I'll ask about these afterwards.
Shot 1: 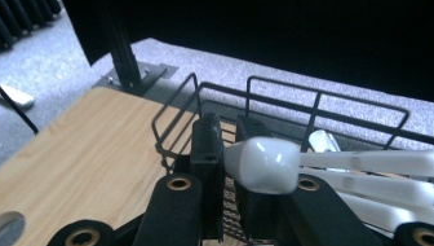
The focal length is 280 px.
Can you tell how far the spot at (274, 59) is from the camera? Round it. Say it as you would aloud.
one hundred twenty-three centimetres
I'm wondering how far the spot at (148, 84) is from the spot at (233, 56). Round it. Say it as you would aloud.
forty-seven centimetres
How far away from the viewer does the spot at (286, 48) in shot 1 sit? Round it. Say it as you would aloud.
one hundred seventeen centimetres
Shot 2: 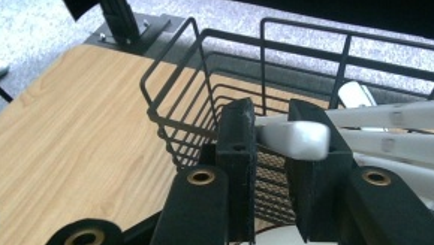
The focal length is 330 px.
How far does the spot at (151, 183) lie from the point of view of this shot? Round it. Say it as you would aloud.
thirty-one centimetres
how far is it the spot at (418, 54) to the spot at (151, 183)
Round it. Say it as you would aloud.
one hundred twenty-three centimetres
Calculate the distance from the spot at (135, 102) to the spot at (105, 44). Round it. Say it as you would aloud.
one hundred eighteen centimetres
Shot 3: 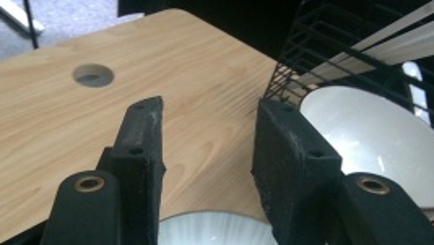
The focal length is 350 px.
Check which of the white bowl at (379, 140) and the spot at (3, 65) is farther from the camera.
the spot at (3, 65)
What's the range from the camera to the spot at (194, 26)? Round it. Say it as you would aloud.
fifty-eight centimetres
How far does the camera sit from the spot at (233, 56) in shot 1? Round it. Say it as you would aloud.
one hundred thirty-two centimetres
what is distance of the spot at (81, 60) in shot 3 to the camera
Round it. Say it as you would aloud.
forty-three centimetres
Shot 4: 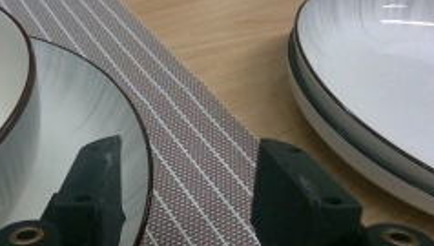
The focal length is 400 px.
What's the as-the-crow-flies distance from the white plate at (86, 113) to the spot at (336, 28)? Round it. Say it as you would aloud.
sixteen centimetres
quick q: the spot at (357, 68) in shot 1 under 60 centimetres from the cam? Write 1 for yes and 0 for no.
0
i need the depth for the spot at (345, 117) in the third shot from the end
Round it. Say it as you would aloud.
twelve centimetres
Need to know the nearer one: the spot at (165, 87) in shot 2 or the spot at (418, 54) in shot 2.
the spot at (165, 87) in shot 2
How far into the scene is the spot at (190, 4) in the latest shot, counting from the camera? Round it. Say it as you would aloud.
thirty centimetres
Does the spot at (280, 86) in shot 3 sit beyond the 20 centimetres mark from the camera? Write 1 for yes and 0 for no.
1
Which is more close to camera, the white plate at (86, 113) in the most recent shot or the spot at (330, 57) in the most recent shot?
the white plate at (86, 113) in the most recent shot
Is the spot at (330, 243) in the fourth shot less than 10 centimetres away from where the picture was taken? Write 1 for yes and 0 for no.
1
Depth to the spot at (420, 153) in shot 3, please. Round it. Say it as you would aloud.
twenty-nine centimetres
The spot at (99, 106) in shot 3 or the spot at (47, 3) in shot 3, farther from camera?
the spot at (47, 3) in shot 3
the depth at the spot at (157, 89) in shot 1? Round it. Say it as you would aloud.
one hundred forty-three centimetres
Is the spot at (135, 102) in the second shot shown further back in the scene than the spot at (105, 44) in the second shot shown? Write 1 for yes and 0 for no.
0
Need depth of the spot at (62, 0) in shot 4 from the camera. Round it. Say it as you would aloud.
twenty-eight centimetres
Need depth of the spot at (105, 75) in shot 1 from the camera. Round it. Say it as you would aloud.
one hundred fifty-three centimetres
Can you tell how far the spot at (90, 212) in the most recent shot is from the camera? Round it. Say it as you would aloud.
seven centimetres
